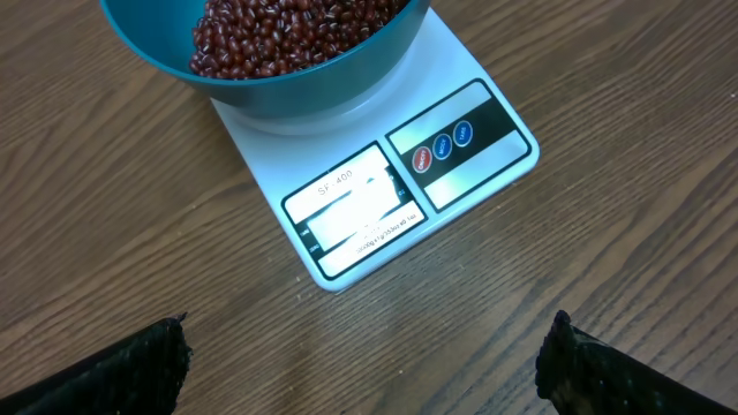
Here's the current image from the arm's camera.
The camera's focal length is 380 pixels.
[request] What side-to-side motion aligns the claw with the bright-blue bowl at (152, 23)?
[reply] 0.112 meters left
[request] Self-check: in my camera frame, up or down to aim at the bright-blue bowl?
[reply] Up
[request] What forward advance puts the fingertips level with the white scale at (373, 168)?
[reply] Around 0.136 meters
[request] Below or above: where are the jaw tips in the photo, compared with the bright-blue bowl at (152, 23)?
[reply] Below
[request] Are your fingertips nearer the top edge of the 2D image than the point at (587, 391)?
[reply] Yes
